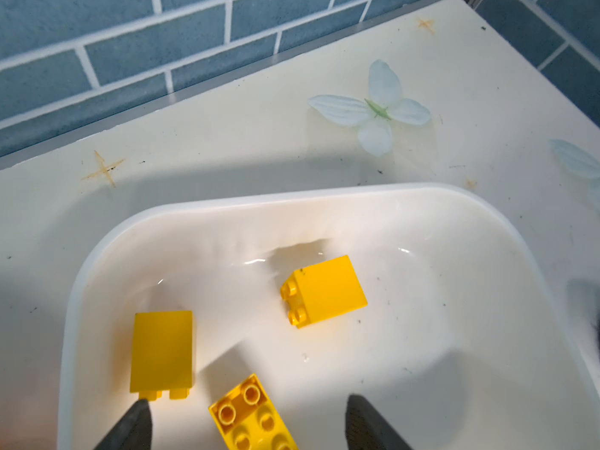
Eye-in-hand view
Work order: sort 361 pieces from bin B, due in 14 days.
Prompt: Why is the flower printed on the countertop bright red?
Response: The printed flower isn't red; its petals are a pale bluish white.

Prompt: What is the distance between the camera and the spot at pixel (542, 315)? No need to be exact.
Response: 0.18 m

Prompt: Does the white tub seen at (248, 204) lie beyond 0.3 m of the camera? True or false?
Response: False

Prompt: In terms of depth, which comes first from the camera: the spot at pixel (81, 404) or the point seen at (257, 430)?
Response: The spot at pixel (81, 404)

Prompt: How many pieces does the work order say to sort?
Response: The work order says to sort 361 pieces.

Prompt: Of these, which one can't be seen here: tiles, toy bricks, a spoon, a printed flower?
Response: Spoon

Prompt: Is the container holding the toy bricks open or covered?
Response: It is open, with no lid over it.

